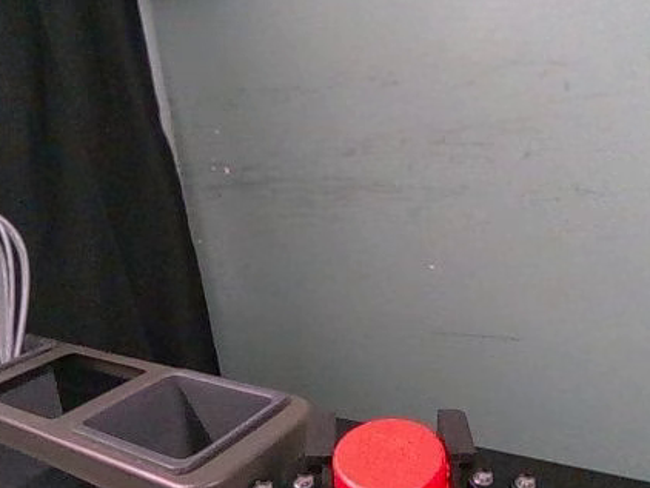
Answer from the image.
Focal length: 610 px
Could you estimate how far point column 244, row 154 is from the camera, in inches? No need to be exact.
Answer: Approximately 35 inches.
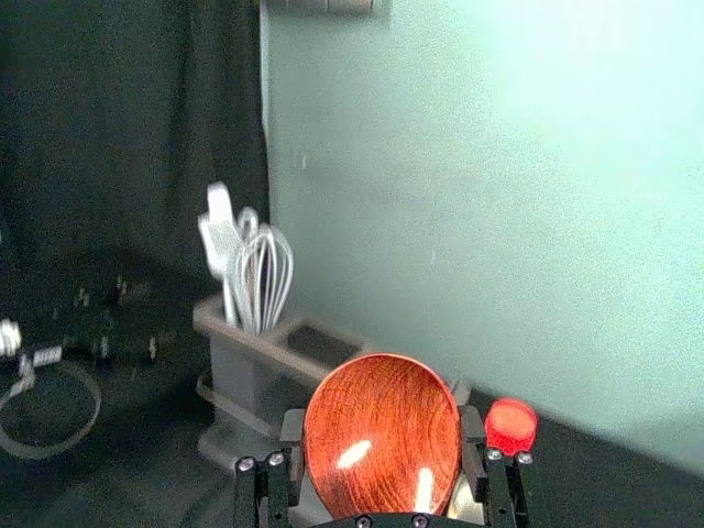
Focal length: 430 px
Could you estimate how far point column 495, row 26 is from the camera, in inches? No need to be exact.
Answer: Approximately 27 inches.
